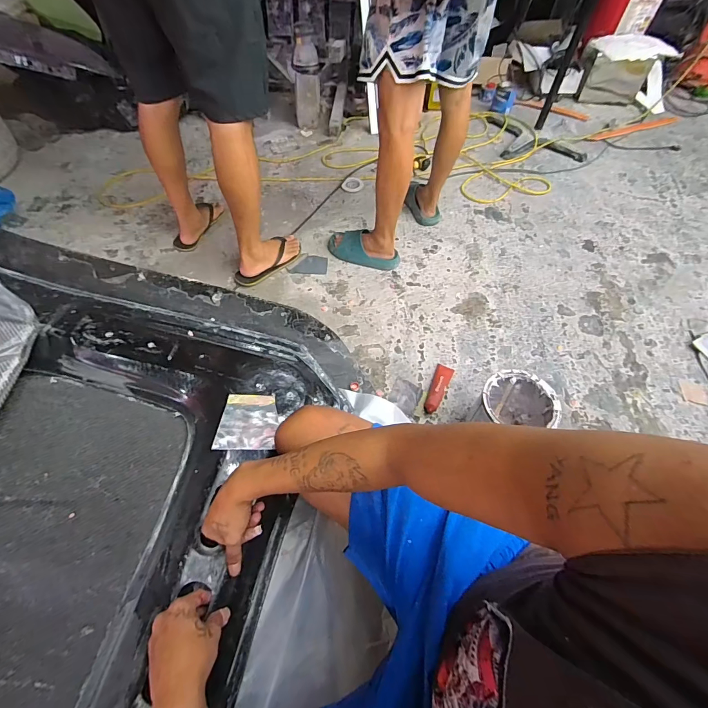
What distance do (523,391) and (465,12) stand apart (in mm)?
886

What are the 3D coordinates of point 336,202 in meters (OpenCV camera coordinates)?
(-0.072, -0.613, 1.493)

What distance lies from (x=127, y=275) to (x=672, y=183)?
2.03 metres

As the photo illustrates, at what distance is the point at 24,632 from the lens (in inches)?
19.83

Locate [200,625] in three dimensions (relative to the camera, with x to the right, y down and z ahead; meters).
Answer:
(-0.180, 0.318, 0.433)

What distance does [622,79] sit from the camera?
176.8cm

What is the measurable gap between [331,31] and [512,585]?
7.361ft

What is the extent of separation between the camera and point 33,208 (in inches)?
57.06

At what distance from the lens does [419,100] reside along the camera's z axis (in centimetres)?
90.5

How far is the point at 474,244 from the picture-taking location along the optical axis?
4.468ft

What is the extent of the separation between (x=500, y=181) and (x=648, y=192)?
60.0 cm

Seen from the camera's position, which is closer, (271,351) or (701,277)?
(271,351)

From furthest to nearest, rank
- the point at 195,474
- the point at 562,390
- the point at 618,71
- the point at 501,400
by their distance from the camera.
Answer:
the point at 618,71
the point at 562,390
the point at 501,400
the point at 195,474

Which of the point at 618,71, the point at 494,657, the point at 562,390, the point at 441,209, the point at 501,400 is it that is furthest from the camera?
the point at 618,71

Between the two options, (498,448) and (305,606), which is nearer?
(498,448)

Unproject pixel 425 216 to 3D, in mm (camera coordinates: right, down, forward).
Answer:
(271, -522, 1408)

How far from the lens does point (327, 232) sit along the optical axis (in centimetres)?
140.0

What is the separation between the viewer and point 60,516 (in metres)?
0.56

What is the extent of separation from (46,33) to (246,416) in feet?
4.95

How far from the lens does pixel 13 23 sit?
1.16m

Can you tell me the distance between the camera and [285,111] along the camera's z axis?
2062 mm

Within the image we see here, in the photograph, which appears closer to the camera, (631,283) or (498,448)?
(498,448)

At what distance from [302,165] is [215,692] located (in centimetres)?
169.9
